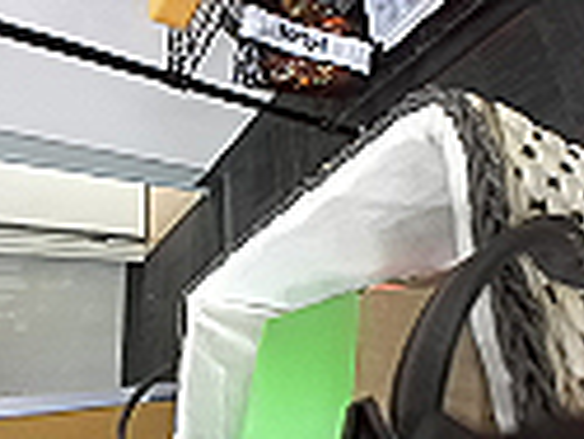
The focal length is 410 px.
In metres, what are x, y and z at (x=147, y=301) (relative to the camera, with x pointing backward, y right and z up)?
(-3.005, -1.040, -0.591)

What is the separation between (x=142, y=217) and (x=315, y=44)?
102.40 inches

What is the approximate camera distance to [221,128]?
5.450 ft

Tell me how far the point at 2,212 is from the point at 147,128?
66.26 inches

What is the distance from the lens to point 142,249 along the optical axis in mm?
3107

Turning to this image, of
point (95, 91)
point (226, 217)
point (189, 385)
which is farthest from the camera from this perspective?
point (226, 217)

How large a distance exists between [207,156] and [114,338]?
184.2 cm

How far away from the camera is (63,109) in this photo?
147.1 cm

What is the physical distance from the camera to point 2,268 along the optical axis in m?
2.715

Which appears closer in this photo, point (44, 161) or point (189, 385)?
point (189, 385)

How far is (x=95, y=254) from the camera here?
2.922 m

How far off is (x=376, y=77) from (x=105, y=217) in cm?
260.5

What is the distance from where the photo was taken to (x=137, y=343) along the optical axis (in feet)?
10.057

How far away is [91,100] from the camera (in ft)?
4.722

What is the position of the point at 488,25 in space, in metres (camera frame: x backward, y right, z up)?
(-0.888, 0.439, 0.434)

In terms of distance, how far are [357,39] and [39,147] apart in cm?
133.8

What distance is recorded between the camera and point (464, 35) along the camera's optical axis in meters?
0.937

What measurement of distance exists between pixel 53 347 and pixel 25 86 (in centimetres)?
206.2

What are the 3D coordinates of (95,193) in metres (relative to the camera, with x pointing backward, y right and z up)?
(-2.975, -1.385, 0.182)

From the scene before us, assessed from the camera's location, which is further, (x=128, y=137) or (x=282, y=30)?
(x=128, y=137)

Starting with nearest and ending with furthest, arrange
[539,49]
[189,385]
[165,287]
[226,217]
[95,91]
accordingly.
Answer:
[189,385] < [539,49] < [95,91] < [226,217] < [165,287]

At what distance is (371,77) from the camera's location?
2.940 feet

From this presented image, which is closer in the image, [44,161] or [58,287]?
[44,161]
